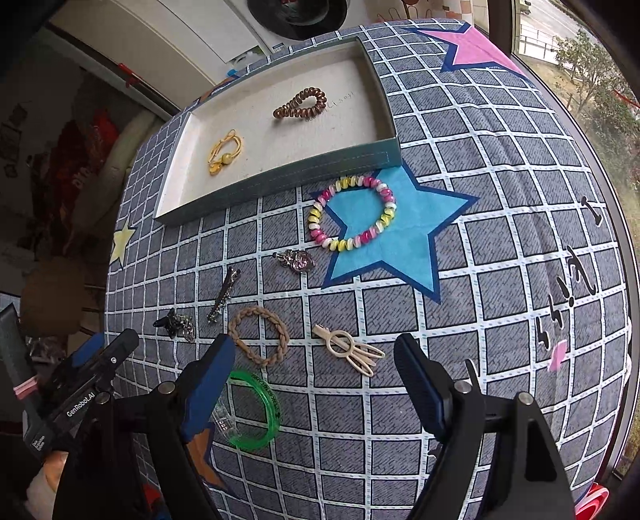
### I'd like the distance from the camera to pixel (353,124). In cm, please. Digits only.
20.7

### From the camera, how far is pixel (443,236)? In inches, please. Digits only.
6.3

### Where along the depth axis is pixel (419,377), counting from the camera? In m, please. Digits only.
0.081

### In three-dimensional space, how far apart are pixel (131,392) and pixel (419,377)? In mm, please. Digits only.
424

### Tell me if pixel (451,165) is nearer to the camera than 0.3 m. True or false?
true

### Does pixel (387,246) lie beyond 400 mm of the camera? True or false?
false

